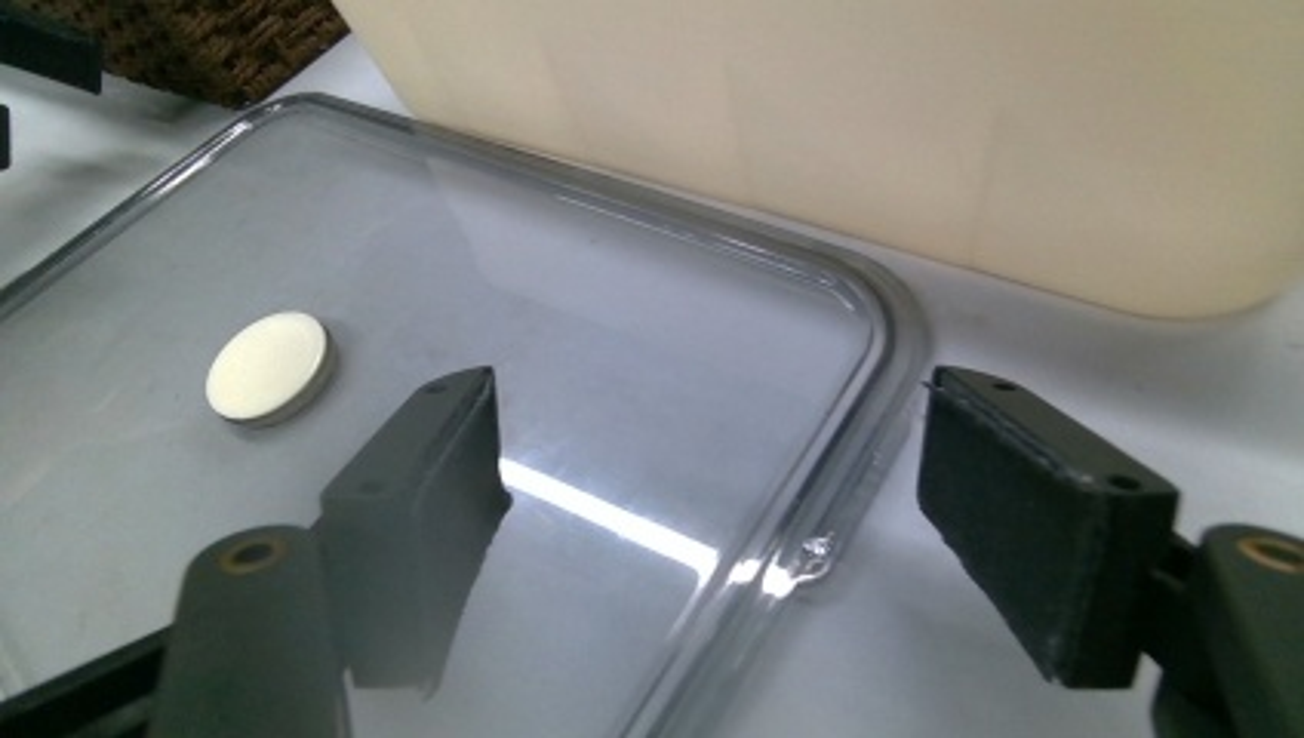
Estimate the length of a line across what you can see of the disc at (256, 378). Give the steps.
Physical span ≈ 3.6 cm
Opposite edges: (212, 410), (325, 330)
Span in the image = sqrt((325 - 212)^2 + (410 - 330)^2) = 138 px
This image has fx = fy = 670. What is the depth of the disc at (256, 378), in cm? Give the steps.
Depth = focal length * physical span / span in the image = 670 * 3.6 / 138 = 17.5 cm
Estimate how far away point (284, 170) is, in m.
0.261
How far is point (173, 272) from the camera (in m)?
0.238
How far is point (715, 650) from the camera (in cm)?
12.0
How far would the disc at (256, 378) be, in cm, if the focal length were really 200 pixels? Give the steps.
Depth = focal length * physical span / span in the image = 200 * 3.6 / 138 = 5.2 cm
